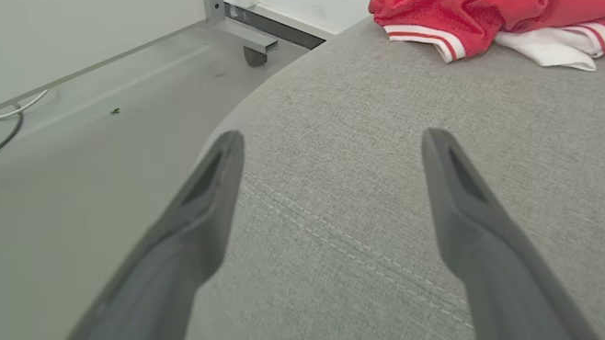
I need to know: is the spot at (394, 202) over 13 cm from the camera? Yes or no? yes
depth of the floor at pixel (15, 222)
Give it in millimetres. about 648 mm
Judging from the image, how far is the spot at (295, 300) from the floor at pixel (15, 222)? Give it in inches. about 21.8 in
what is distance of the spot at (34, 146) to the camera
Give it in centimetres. about 78.1 cm
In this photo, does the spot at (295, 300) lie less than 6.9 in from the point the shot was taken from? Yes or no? no
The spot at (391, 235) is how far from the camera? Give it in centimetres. about 24.9 cm
